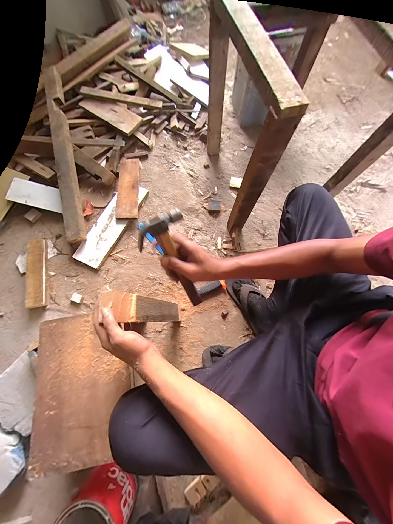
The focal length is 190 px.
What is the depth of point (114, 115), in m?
0.893
